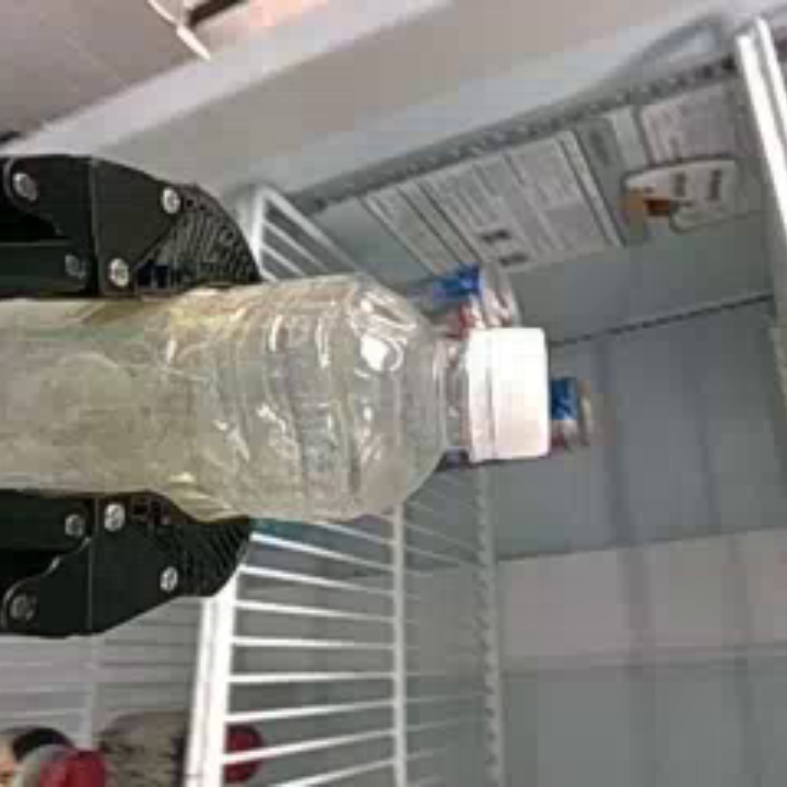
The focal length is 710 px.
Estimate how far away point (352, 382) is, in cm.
14.5
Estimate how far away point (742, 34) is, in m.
0.32
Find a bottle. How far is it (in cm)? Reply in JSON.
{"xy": [270, 401], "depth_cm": 14.4}
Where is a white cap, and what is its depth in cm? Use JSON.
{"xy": [509, 352], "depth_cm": 15.6}
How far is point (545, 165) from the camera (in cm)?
43.0
